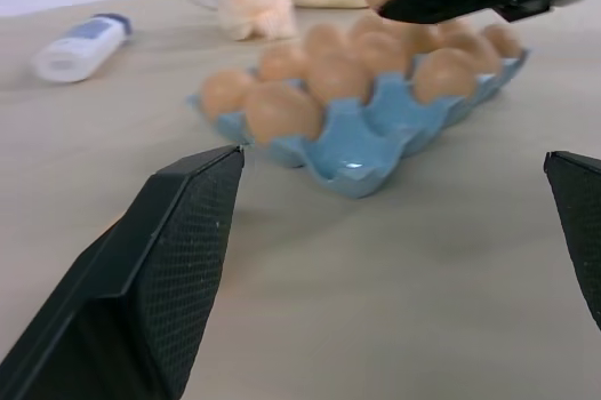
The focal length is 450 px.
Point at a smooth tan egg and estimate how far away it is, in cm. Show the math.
Location: (279, 111)
Edge pixels: (245, 115), (322, 108)
Size in pixels = √((322 - 245)² + (115 - 108)²) = 77 px
True size ≈ 4.2 cm
Depth = focal length · true size / size in pixels = 450 · 4.2 / 77 = 24.5 cm
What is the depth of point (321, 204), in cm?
23.4
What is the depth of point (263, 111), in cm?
23.4
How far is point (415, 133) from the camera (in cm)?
23.0
